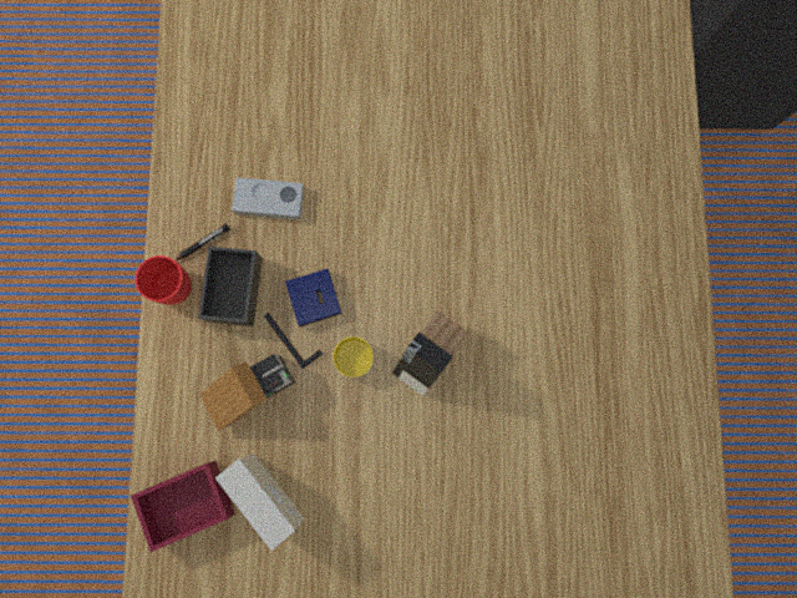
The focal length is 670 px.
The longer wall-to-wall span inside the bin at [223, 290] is 8.6 centimeters.
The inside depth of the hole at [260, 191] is 0.4 centimeters.
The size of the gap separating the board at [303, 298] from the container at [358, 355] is 3.6 centimeters.
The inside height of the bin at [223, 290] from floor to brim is 4.0 centimeters.
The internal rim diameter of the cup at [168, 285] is 5.4 centimeters.
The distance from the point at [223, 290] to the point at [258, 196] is 13.6 centimeters.
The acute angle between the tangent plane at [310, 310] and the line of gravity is 90 deg.
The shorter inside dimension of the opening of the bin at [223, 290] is 5.4 centimeters.
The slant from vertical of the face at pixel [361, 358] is 90 deg.
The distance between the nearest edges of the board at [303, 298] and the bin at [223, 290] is 3.7 centimeters.
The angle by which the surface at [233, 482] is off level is 0 deg.
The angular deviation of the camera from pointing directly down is 9 deg.
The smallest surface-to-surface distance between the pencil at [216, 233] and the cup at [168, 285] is 0.9 centimeters.
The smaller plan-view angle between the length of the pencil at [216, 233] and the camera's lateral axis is 34 deg.
